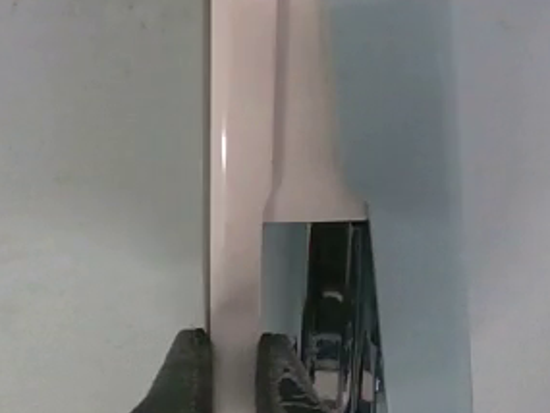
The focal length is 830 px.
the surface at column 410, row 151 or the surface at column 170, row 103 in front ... The surface at column 410, row 151
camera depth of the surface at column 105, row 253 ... 15 centimeters
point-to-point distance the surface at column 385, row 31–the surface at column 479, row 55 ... 6 centimeters
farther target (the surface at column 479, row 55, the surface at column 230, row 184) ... The surface at column 479, row 55
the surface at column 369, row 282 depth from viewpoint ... 14 centimeters
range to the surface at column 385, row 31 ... 12 centimeters
